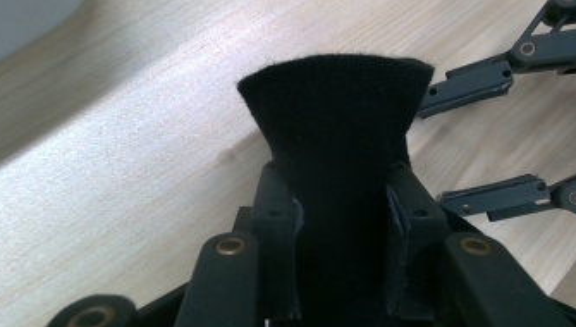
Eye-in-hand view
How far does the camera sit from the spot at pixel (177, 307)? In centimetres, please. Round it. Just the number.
7
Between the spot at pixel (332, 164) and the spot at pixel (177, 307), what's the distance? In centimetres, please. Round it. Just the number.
4
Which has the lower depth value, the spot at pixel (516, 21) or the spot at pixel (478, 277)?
spot at pixel (478, 277)
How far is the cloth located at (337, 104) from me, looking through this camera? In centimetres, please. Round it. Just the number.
8
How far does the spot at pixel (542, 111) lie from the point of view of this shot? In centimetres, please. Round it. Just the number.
20
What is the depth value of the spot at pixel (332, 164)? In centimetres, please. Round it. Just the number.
8
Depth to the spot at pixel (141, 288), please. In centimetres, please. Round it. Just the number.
13
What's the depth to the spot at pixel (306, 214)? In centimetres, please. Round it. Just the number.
9
